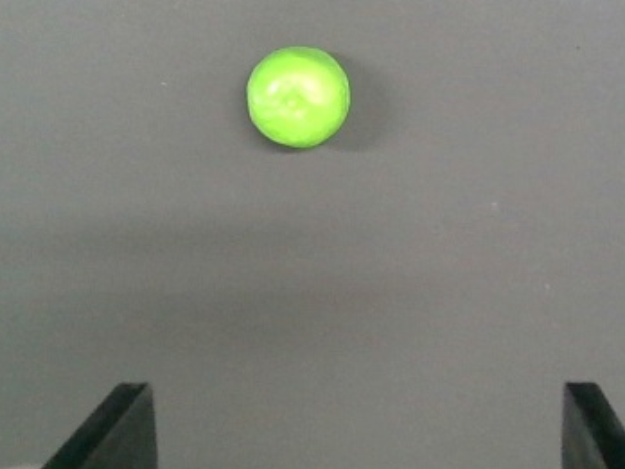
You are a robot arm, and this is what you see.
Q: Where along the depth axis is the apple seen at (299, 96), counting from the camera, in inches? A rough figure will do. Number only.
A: 20
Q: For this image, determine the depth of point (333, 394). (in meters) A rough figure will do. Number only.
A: 0.65
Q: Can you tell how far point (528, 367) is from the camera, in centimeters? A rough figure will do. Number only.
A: 62
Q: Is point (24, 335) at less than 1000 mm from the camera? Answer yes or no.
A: Yes
